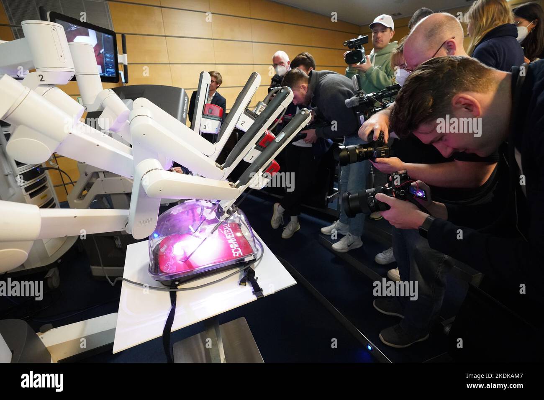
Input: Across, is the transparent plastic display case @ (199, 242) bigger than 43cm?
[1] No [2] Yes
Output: [1] No
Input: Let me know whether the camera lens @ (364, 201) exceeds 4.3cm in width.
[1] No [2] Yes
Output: [2] Yes
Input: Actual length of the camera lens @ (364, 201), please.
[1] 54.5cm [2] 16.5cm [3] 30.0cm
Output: [2] 16.5cm
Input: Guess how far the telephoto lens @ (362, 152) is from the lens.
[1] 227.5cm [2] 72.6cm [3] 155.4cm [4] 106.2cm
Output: [4] 106.2cm
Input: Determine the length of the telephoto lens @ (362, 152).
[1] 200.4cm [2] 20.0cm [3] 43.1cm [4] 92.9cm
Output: [2] 20.0cm
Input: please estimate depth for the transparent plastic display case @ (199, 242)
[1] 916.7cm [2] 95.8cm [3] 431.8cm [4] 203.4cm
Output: [2] 95.8cm
